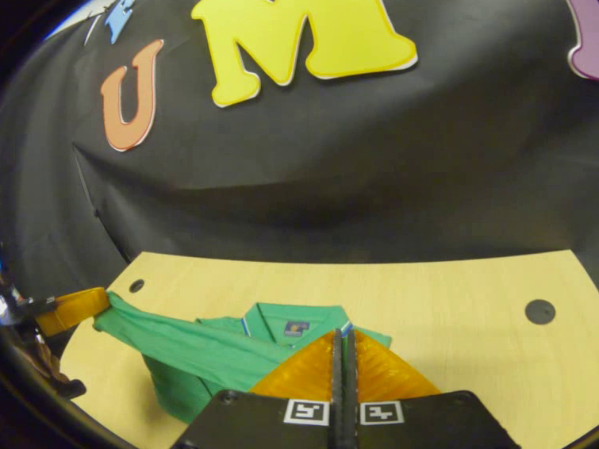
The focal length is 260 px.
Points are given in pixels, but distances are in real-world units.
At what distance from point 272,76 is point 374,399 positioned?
407 mm

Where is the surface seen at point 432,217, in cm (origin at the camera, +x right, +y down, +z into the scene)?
(21.1, -1.2, 36.6)

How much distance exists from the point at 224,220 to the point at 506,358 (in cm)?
57.9

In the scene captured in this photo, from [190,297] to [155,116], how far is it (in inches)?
17.12

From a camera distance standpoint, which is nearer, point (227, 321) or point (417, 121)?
point (417, 121)

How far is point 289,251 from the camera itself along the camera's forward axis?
537 mm

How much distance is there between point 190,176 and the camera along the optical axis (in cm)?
49.4

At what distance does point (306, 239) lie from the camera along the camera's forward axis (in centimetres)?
49.8

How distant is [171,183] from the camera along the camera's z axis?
0.528m

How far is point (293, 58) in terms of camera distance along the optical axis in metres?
0.282

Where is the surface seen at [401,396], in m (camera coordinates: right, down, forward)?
(0.034, 0.073, 0.068)

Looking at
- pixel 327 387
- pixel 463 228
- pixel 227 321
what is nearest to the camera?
pixel 327 387

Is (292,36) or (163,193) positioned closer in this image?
(292,36)

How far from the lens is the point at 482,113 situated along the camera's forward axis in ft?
0.747

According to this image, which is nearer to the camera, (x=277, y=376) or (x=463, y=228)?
(x=277, y=376)

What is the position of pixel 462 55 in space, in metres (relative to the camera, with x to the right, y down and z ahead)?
(0.175, -0.229, 0.185)

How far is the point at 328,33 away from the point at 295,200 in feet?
1.015

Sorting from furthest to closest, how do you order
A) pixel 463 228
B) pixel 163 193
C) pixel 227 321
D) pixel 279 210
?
pixel 163 193, pixel 279 210, pixel 227 321, pixel 463 228

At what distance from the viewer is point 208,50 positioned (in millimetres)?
319

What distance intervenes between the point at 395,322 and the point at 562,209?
34.9cm

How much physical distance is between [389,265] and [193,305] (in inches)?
15.02

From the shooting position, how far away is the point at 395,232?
0.412 meters

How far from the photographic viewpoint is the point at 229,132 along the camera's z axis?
40.3 centimetres
